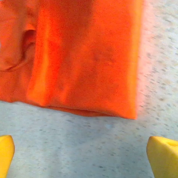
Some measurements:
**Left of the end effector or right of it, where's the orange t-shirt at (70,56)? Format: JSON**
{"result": "left"}

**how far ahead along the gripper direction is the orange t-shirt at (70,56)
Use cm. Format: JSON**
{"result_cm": 14.4}

